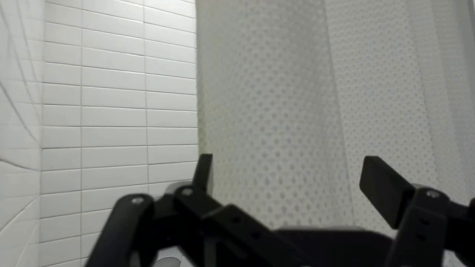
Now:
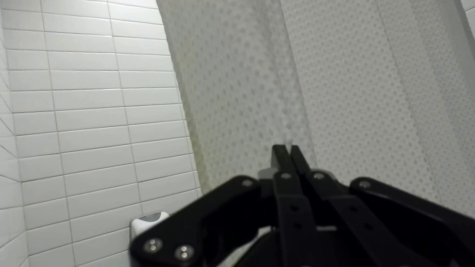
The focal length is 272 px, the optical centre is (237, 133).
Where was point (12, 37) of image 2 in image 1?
[51, 11]
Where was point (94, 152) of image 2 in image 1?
[111, 130]
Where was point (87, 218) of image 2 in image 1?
[98, 191]
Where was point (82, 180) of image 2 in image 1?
[98, 154]
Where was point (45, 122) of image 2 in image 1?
[71, 95]
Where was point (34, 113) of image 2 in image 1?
[62, 85]
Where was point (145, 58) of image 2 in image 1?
[170, 48]
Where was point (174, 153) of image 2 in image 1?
[185, 142]
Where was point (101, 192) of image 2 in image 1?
[113, 168]
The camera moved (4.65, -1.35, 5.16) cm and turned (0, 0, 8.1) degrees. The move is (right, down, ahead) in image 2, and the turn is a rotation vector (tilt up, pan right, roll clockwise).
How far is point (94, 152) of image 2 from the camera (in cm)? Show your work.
Match in image 1: (111, 130)
Lens distortion: small
Without the rotation = (111, 130) rotated by (0, 0, -8.1) degrees = (112, 148)
Parallax in x = 112 - 94 = 18 px
Pixels from centre = 112 - 237 = -125 px
Depth = (focal length * move right - pixels from centre * move ahead) / parallax = (272 * 4.65 - (-125) * 5.16) / 18 = (1264.8 - (-645)) / 18 = 1909.8 / 18 = 106.1 cm
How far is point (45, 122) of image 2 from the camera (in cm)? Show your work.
Match in image 1: (71, 95)
Lens distortion: small
Without the rotation = (71, 95) rotated by (0, 0, -8.1) degrees = (67, 119)
Parallax in x = 67 - 45 = 22 px
Pixels from centre = 67 - 237 = -170 px
Depth = (focal length * move right - pixels from centre * move ahead) / parallax = (272 * 4.65 - (-170) * 5.16) / 22 = (1264.8 - (-877.2)) / 22 = 2142 / 22 = 97.4 cm
